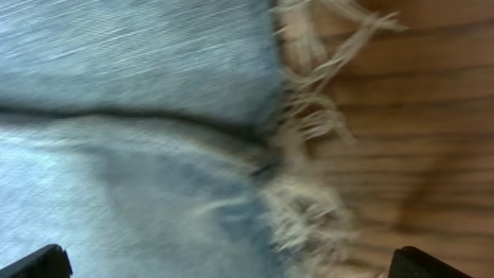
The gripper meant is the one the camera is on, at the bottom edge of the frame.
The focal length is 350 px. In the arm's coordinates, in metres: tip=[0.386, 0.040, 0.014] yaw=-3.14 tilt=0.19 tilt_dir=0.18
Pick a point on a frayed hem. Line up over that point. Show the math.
Frayed hem: at (298, 204)
Going straight down, the gripper lands at: (240, 215)
Error right in the image ≈ 0.018 m
Error up in the image ≈ 0.008 m
Image right, in the arm's axes = (cos(yaw), sin(yaw)) = (cos(-3.14), sin(-3.14)) = (-1.000, -0.002)
Image up, in the arm's axes = (-sin(yaw), cos(yaw)) = (0.002, -1.000)
Move = error right × image right + error up × image up = 0.018 × (-1.000, -0.002) + 0.008 × (0.002, -1.000) = (-0.018, -0.008) m
Target = tip + move = (0.386, 0.040) + (-0.018, -0.008) = (0.368, 0.032) m
Distance to move = √((-0.018)² + (-0.008)²) = 0.01970 m
Lined up before the move (within 0.02 m)? 0.01970 < 0.02, so yes
